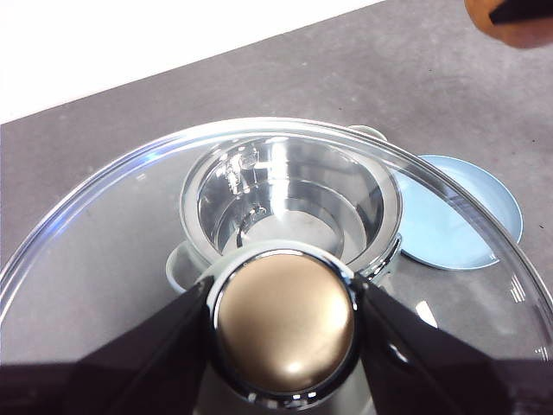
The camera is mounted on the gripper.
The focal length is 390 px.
Figure out whether pixel (378, 58) or pixel (290, 367) is nearer the camera. Answer in a sentence.
The closer one is pixel (290, 367).
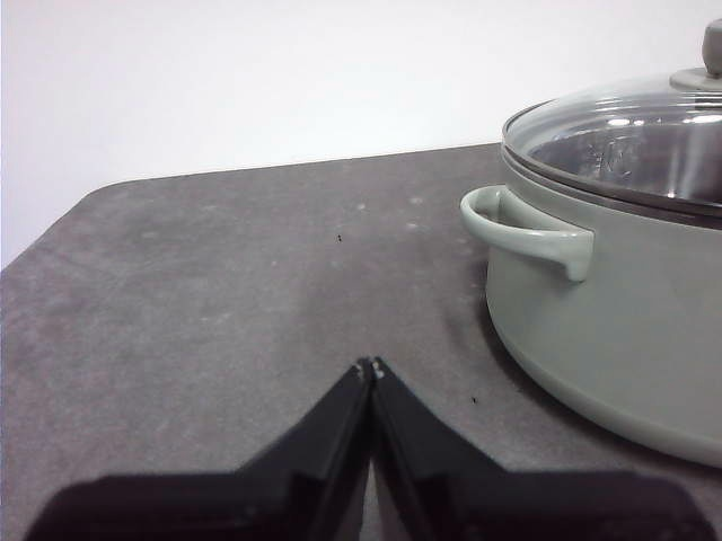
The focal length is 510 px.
Figure out whether pixel (534, 395) or the sage-green steamer located at (609, 327) is nearer the camera. Answer in a sentence.
The closer one is the sage-green steamer located at (609, 327).
